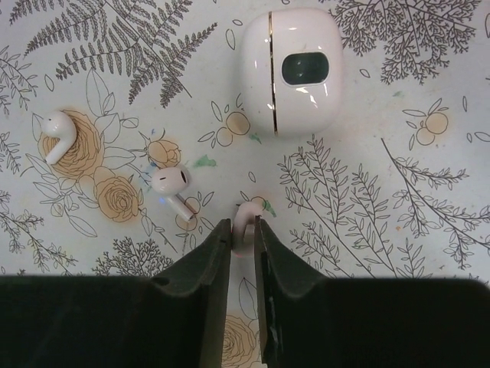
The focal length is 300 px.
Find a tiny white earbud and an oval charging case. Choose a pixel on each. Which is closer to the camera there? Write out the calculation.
Tiny white earbud: pixel (57, 126), depth ≈ 15.9 cm
Oval charging case: pixel (292, 57), depth ≈ 12.2 cm
Compare the depths: 12.2 < 15.9
Closer: oval charging case
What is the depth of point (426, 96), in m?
0.138
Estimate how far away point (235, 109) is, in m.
0.153
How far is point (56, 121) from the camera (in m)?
0.159
